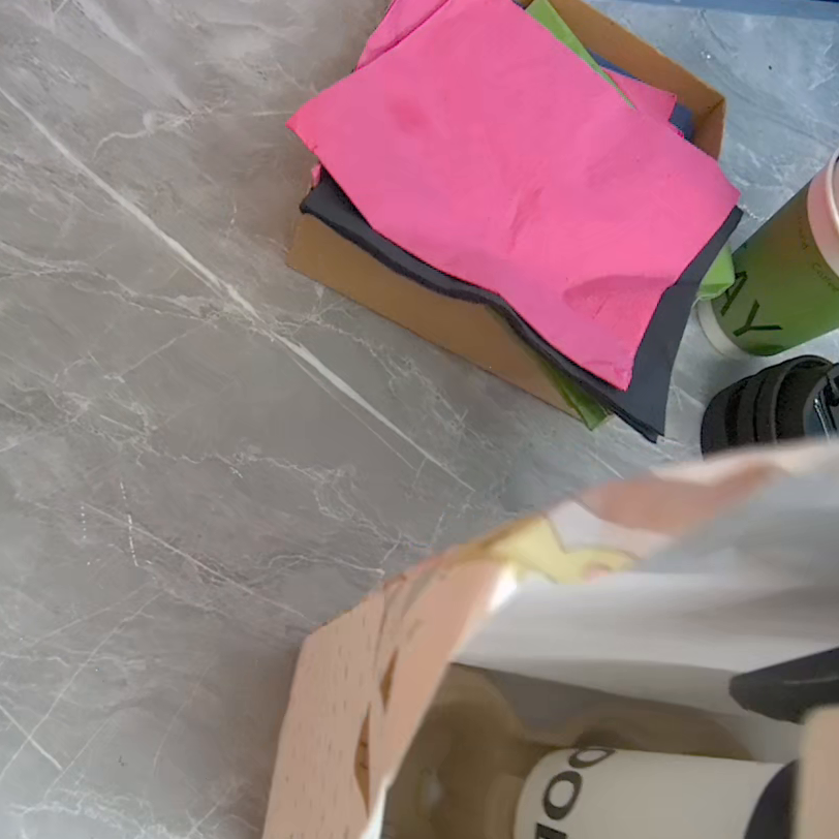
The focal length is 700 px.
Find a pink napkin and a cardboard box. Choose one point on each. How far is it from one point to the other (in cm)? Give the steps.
Pink napkin: at (498, 163), depth ≈ 38.7 cm
Cardboard box: at (449, 322), depth ≈ 37.7 cm
Offset in the image plane ≈ 9.0 cm
Depth offset = 38.7 − 37.7 = 1.0 cm
Distance = √(offset in the image plane² + depth offset²) = √(9.0² + 1.0²) = 9.1 cm
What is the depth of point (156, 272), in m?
0.364
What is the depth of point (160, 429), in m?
0.346
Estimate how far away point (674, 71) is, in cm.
43.1
